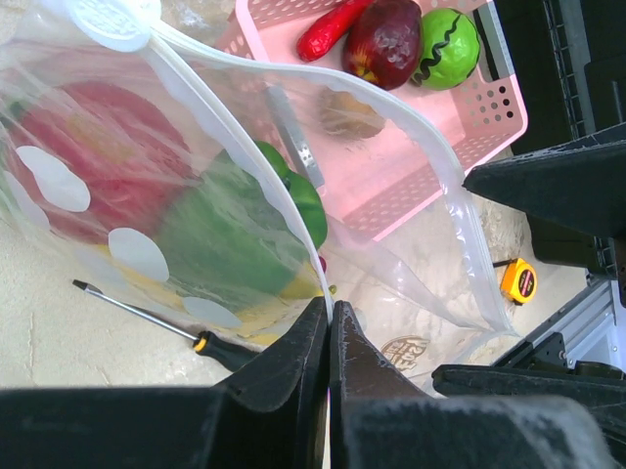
Operator: Compare the surface at (376, 179) with the surface at (623, 280): which one is closer to the camera?
Robot: the surface at (623, 280)
Operator: Distance of the surface at (538, 202) from the lens, in centimetres?
Robot: approx. 17.9 centimetres
Operator: Is the surface at (215, 333) in excess of 17 centimetres from the lens?
Robot: yep
